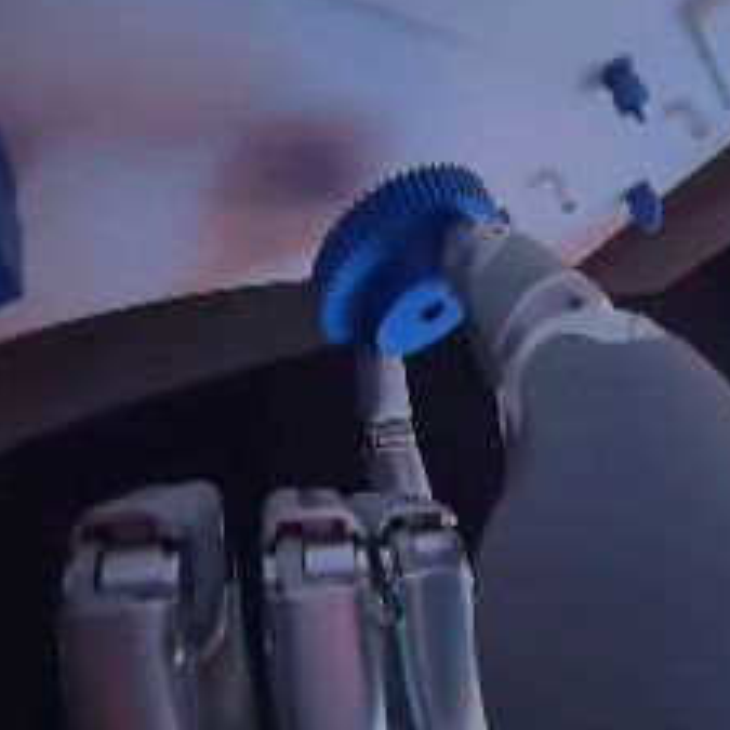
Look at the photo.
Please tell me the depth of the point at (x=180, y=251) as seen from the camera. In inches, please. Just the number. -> 6.0
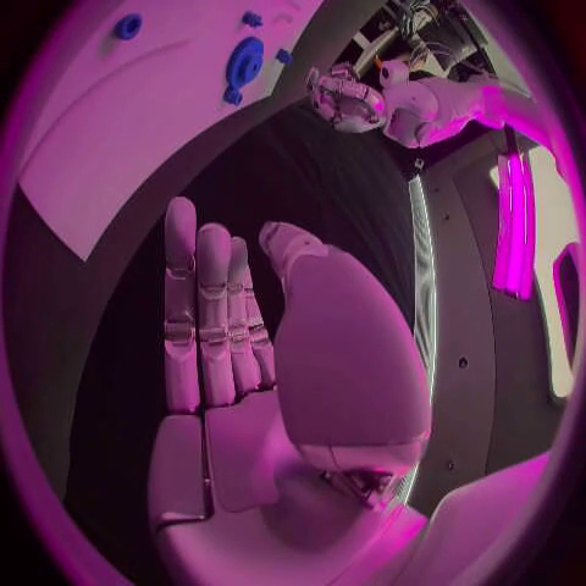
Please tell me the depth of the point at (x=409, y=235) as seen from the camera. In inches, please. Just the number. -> 60.8
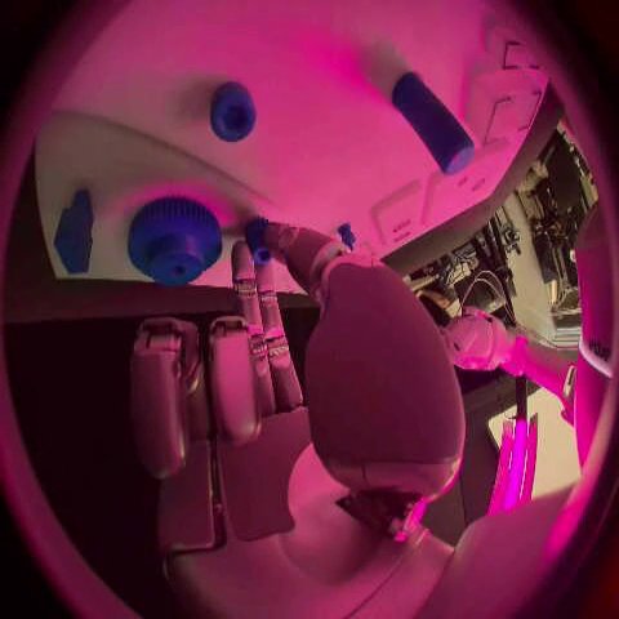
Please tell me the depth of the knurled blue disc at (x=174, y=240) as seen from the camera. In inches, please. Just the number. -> 3.1
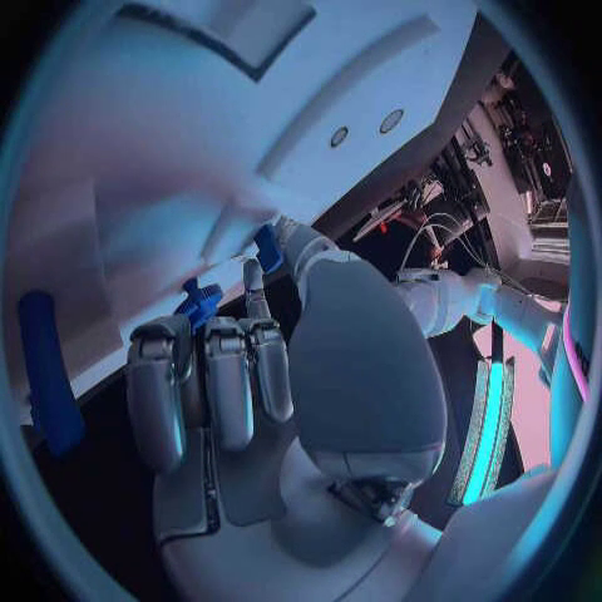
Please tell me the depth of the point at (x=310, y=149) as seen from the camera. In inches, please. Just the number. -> 3.1
